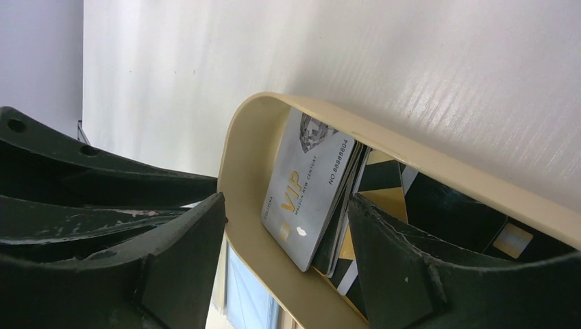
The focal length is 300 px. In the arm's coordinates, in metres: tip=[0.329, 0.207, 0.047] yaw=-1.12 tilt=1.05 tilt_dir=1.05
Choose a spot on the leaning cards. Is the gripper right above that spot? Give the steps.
Leaning cards: pixel (308, 186)
Where the gripper would land: (313, 193)
Offset right in the picture ≈ -0.004 m
Offset up in the picture ≈ 0.003 m
Picture right, in the arm's axes = (cos(yaw), sin(yaw)) = (cos(-1.12), sin(-1.12)) = (0.436, -0.900)
Picture up, in the arm's axes = (-sin(yaw), cos(yaw)) = (0.900, 0.436)
Move = offset right × picture right + offset up × picture up = -0.004 × (0.436, -0.900) + 0.003 × (0.900, 0.436) = (0.001, 0.005) m
Target = tip + move = (0.329, 0.207) + (0.001, 0.005) = (0.330, 0.212) m
Length of the move = √(0.001² + 0.005²) = 0.005 m
Lined up (within 0.02 m)? 0.005 < 0.02, so yes
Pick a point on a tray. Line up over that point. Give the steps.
Tray: pixel (238, 147)
Where the gripper would land: (313, 193)
Offset right in the picture ≈ -0.047 m
Offset up in the picture ≈ 0.025 m
Picture right, in the arm's axes = (cos(yaw), sin(yaw)) = (cos(-1.12), sin(-1.12)) = (0.436, -0.900)
Picture up, in the arm's axes = (-sin(yaw), cos(yaw)) = (0.900, 0.436)
Move = offset right × picture right + offset up × picture up = -0.047 × (0.436, -0.900) + 0.025 × (0.900, 0.436) = (0.002, 0.053) m
Target = tip + move = (0.329, 0.207) + (0.002, 0.053) = (0.331, 0.260) m
Length of the move = √(0.002² + 0.053²) = 0.053 m
Lined up already (within 0.02 m)? 0.053 ≥ 0.02, so no
